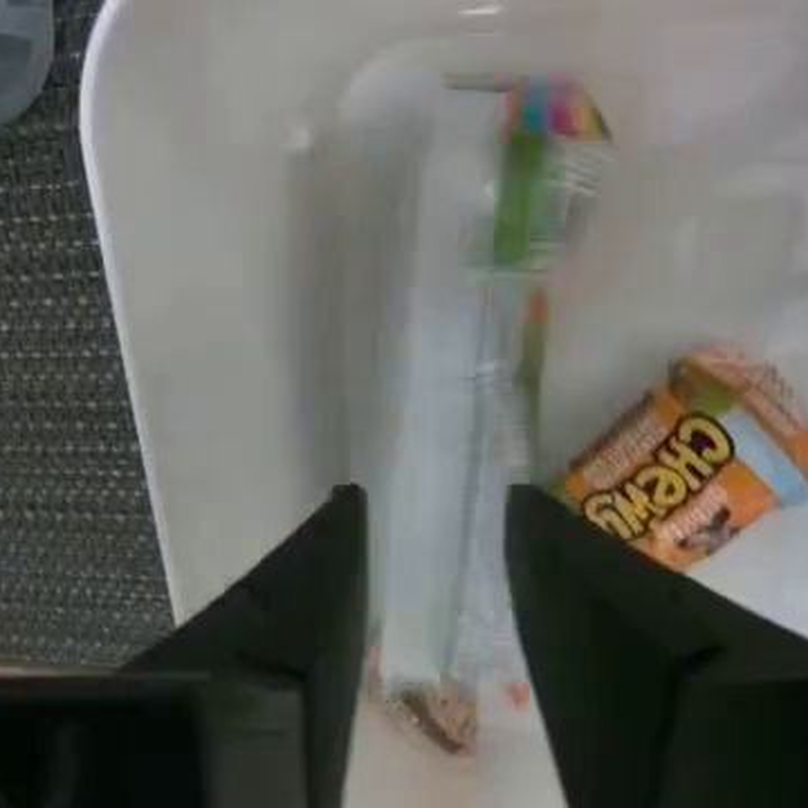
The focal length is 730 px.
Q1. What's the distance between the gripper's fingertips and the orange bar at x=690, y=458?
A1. 0.064 m

